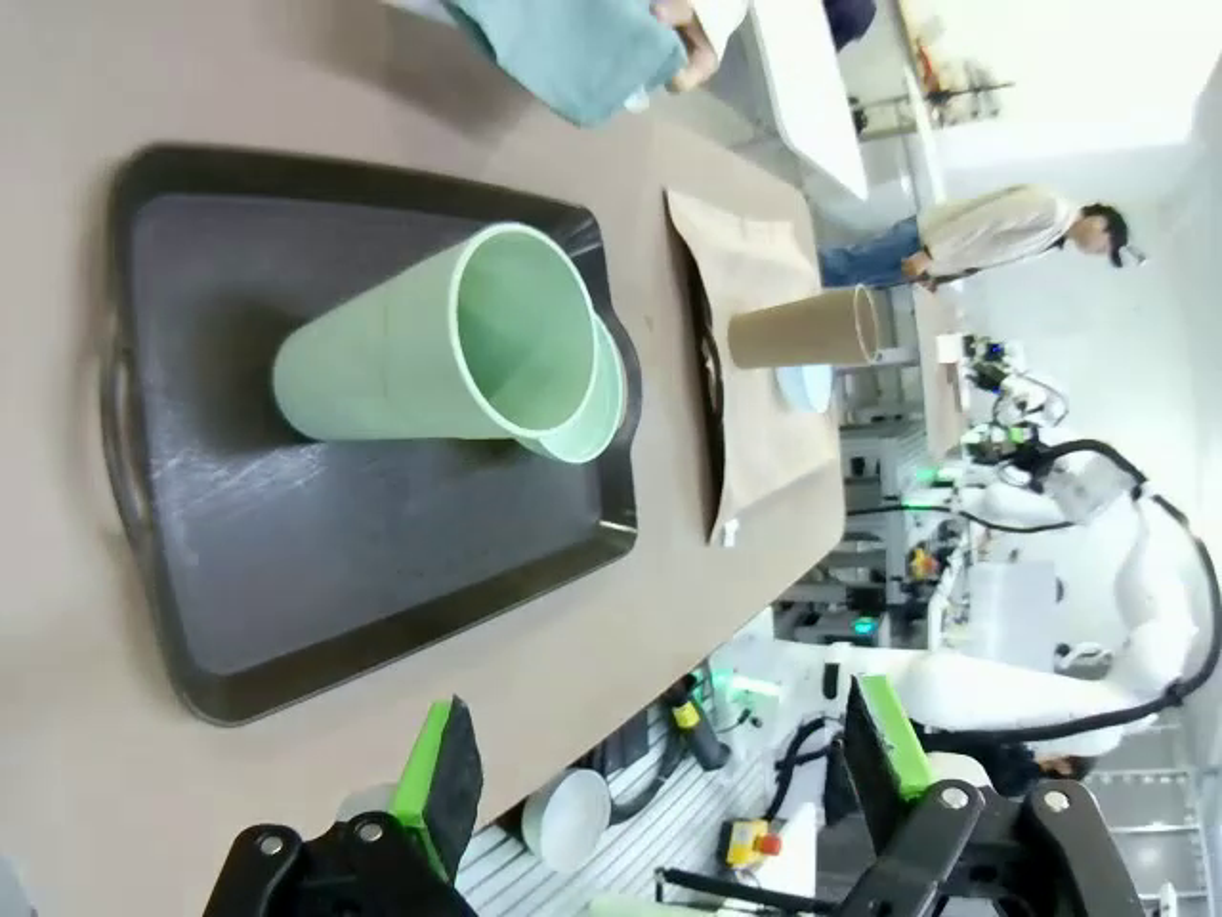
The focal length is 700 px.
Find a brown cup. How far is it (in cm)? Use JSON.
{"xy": [829, 325], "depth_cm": 69.9}
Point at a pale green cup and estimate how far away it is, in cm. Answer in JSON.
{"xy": [510, 367], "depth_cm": 32.8}
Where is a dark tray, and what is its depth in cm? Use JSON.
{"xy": [302, 562], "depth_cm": 35.2}
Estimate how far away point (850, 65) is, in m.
3.73
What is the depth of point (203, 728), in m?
0.29
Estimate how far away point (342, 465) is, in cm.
37.6
